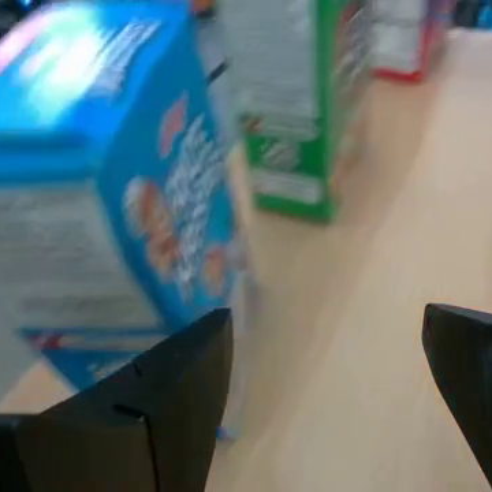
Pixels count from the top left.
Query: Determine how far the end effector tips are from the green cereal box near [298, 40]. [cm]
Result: The green cereal box near [298, 40] is 11 centimetres away.
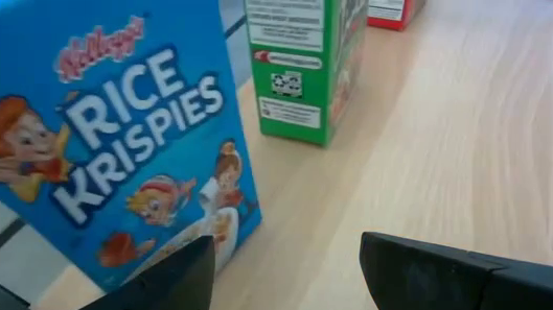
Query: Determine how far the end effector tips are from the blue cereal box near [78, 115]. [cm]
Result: The blue cereal box near [78, 115] is 7 centimetres away.
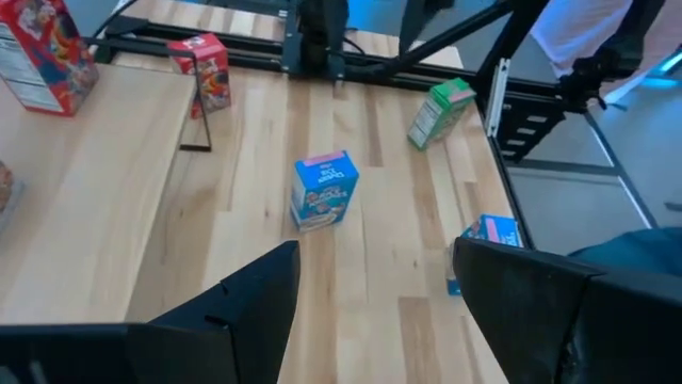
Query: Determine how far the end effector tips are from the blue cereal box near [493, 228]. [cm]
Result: The blue cereal box near [493, 228] is 37 centimetres away.
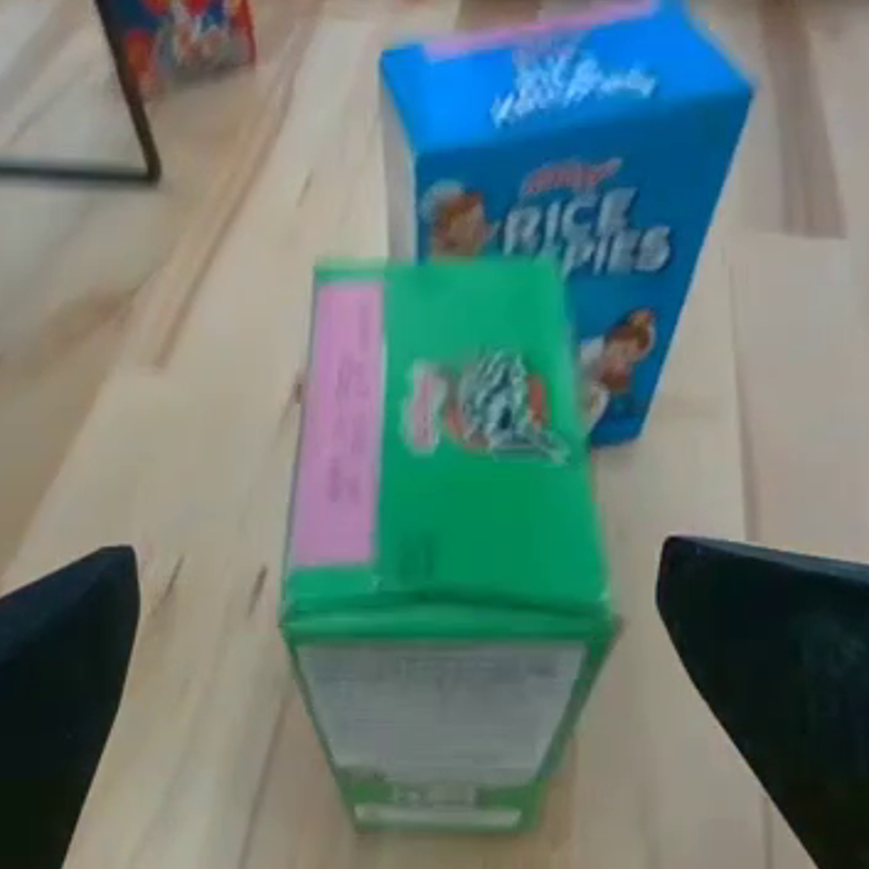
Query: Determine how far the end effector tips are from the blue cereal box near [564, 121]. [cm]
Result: The blue cereal box near [564, 121] is 11 centimetres away.
